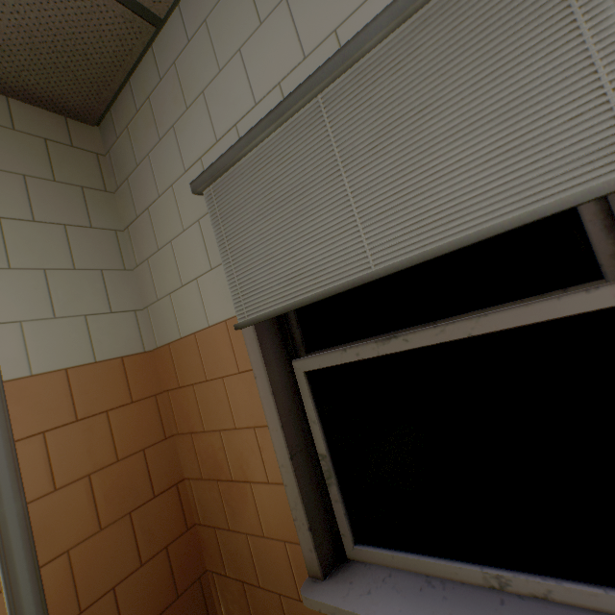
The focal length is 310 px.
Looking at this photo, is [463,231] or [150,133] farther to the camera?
[150,133]

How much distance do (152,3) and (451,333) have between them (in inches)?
74.2

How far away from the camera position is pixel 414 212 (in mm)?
840

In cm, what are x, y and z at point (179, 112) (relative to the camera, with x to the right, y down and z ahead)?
(-62, -94, 148)

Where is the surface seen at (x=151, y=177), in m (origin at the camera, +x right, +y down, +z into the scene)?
(-0.84, -0.70, 1.66)

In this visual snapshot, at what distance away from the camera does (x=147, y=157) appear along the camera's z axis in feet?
5.47

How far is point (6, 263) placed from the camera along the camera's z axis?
1396 mm

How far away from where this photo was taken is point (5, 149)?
59.7 inches

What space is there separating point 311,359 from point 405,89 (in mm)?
963

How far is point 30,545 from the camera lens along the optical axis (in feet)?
3.87

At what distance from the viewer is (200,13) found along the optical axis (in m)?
1.34

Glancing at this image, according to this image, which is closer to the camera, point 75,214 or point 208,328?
point 208,328

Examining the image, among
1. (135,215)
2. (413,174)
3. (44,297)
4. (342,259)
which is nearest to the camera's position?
(413,174)

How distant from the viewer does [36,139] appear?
1.64 m

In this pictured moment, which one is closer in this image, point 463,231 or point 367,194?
point 463,231

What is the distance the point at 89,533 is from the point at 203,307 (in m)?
1.11

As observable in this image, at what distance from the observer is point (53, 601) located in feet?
4.00

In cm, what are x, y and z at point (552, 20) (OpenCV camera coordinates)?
(52, -61, 65)

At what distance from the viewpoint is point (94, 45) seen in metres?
1.47

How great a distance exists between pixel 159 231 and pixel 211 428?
108cm

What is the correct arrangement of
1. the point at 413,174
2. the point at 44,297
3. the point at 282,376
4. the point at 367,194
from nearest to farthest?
the point at 413,174 → the point at 367,194 → the point at 282,376 → the point at 44,297

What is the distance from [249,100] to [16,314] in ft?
4.52

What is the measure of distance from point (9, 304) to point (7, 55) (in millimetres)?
1141
